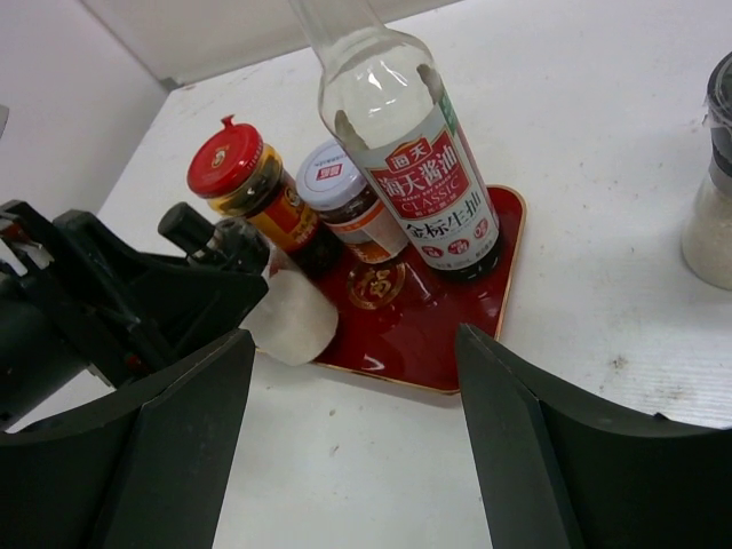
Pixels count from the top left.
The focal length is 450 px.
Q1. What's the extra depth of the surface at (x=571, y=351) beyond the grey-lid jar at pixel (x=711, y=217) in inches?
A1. 2.1 in

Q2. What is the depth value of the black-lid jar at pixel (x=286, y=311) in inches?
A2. 12.3 in

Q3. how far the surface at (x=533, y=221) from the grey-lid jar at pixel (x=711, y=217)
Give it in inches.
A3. 4.9 in

